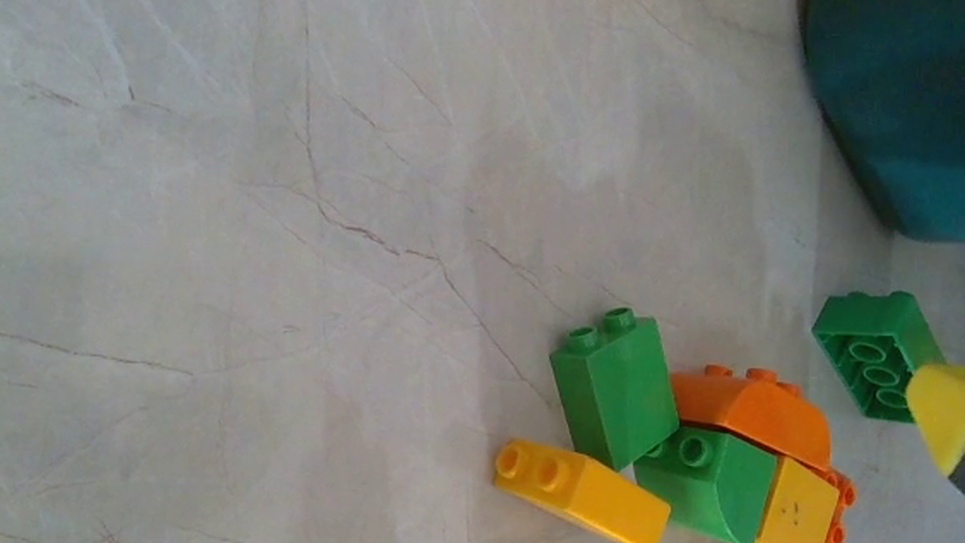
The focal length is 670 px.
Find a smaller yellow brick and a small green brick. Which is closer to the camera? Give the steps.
Smaller yellow brick: at (567, 482), depth ≈ 17.3 cm
Small green brick: at (609, 365), depth ≈ 19.5 cm
Depths: 17.3 < 19.5
Closer to the camera: smaller yellow brick
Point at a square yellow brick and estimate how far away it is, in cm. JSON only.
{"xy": [803, 499], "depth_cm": 22.5}
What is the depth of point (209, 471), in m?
0.154
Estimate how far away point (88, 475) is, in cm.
14.1
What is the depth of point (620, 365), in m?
0.198
